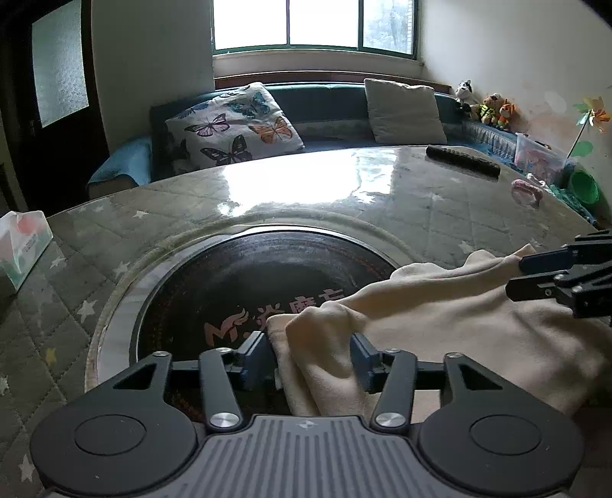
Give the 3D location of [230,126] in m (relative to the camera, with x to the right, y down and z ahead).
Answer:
(-0.396, -0.724, 1.278)

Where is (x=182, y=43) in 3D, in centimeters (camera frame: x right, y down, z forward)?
(-77.0, -137.6, 120.1)

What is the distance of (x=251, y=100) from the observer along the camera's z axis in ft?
4.409

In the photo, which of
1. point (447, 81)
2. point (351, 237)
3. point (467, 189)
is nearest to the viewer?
point (351, 237)

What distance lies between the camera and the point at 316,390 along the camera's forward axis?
153 mm

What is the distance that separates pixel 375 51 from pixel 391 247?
2916 mm

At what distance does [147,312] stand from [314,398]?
0.162m

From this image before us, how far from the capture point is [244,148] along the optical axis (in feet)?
4.227

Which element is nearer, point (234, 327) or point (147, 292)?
point (234, 327)

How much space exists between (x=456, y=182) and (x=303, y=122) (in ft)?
4.879

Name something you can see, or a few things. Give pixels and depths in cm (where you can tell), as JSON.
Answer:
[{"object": "window", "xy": [312, 23]}, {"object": "cream garment", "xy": [439, 326], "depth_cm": 18.0}, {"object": "dark round inset", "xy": [244, 283], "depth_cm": 24.4}, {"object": "table", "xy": [439, 207], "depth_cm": 34.8}]

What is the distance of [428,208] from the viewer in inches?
13.52

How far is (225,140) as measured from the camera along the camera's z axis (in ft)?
4.098

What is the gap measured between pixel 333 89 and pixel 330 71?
1.763 feet

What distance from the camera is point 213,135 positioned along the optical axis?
1.236 meters

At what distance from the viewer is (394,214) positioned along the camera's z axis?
32.7 centimetres

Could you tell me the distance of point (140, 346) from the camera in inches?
7.50

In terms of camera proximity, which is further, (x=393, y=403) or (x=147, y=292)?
(x=147, y=292)
